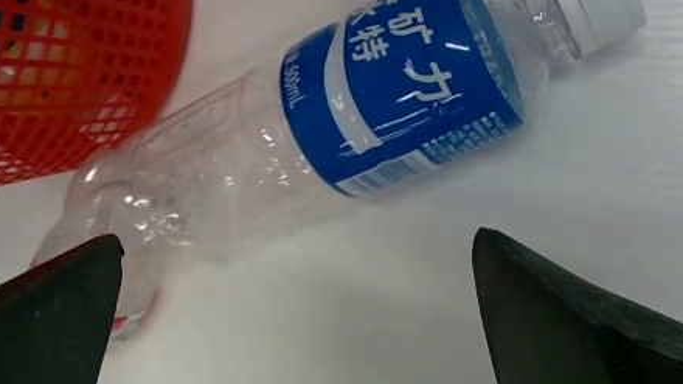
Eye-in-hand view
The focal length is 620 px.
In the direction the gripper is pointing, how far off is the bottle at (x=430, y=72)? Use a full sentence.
Along the tool axis, the bottle at (x=430, y=72) sits beyond the tool tip by 6.1 cm.
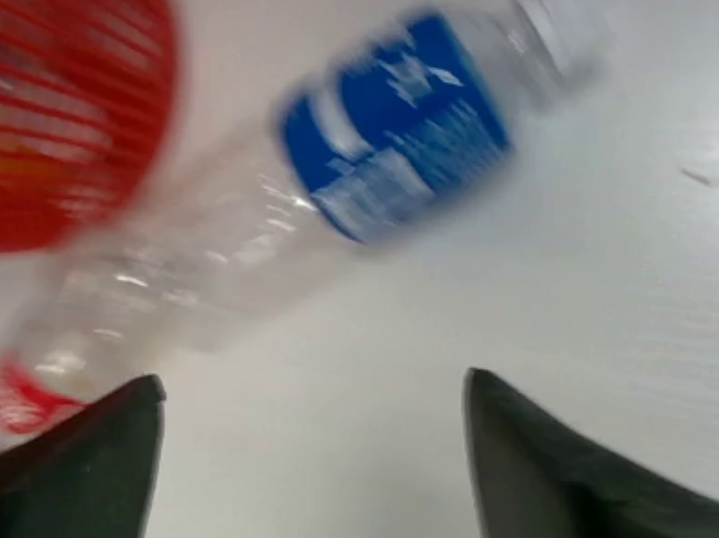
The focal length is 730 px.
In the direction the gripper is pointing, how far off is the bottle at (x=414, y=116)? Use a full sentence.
Along the tool axis, the bottle at (x=414, y=116) sits beyond the tool tip by 10.7 cm.
